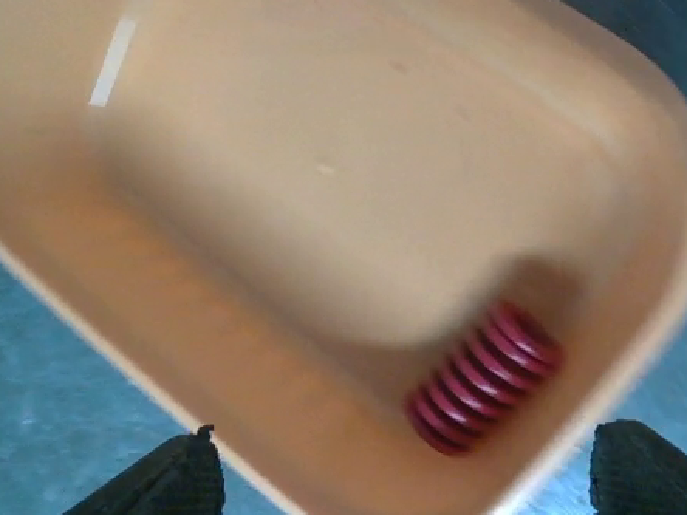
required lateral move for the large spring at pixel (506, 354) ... right
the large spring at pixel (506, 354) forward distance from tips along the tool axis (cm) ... 9.8
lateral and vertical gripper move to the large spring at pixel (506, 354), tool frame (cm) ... right: 3.9 and down: 5.2
